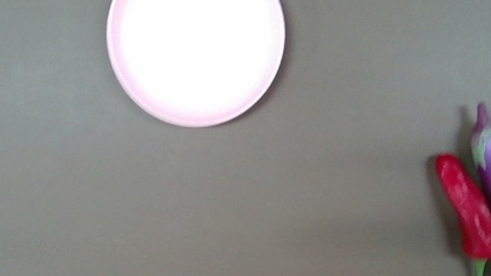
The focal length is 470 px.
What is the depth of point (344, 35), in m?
0.535
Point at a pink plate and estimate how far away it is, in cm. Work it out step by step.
Pixel: (196, 33)
Endpoints: (107, 33), (286, 33)
Span in the image = 286 - 107 = 179 px
Real span ~ 20.1 cm
Distance = focal length * real span / span in the image = 470 * 20.1 / 179 = 52.8 cm
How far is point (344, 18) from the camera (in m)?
0.532
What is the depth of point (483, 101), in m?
0.546
